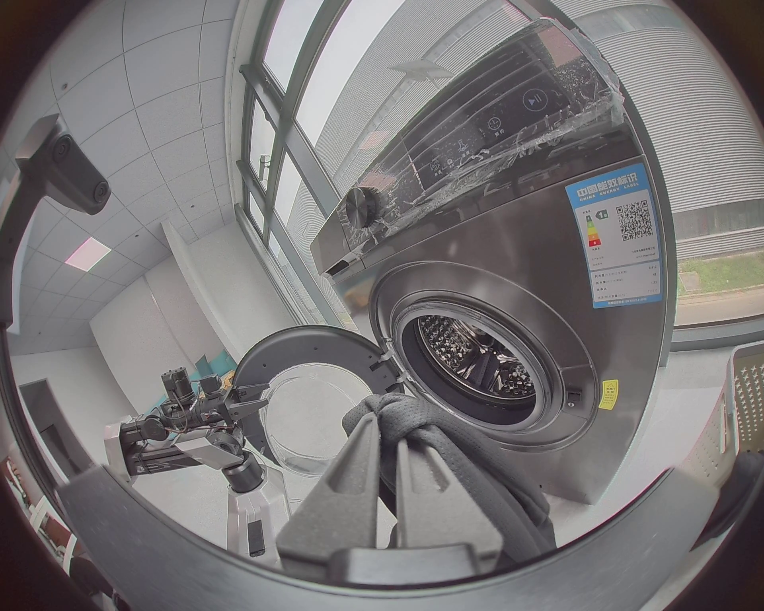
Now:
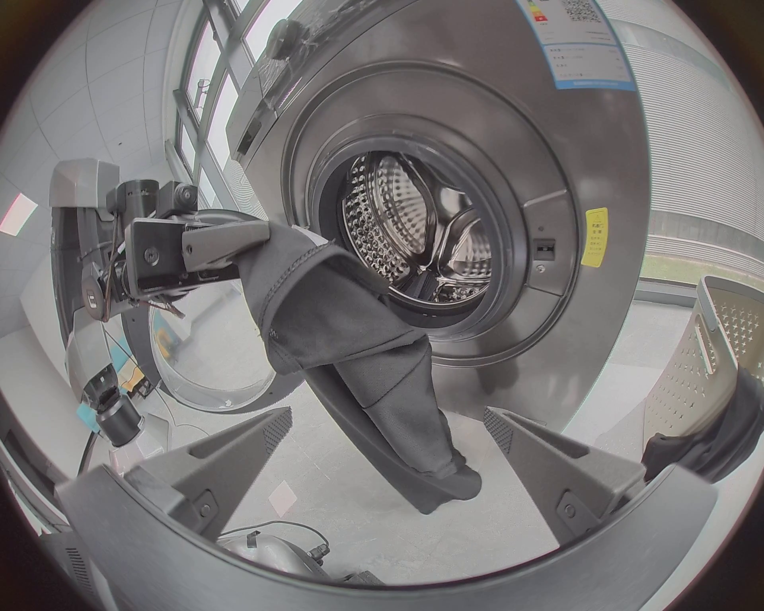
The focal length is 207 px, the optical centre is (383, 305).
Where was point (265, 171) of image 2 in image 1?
[353, 294]
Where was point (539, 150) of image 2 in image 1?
[572, 342]
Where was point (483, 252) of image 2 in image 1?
hidden
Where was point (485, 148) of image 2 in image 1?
[534, 332]
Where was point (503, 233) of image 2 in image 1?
[544, 384]
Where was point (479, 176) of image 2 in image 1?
[528, 348]
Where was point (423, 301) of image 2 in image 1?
[486, 393]
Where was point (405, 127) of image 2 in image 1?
[473, 307]
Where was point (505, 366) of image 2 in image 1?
[549, 455]
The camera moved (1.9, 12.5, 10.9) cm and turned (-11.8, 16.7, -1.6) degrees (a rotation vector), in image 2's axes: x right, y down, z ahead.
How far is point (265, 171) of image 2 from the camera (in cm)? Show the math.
Same point in image 1: (353, 294)
Lens distortion: too large to triangulate
Depth ≈ 30.5 cm
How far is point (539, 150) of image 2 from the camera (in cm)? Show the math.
Same point in image 1: (572, 342)
Lens distortion: too large to triangulate
Depth ≈ 11.4 cm
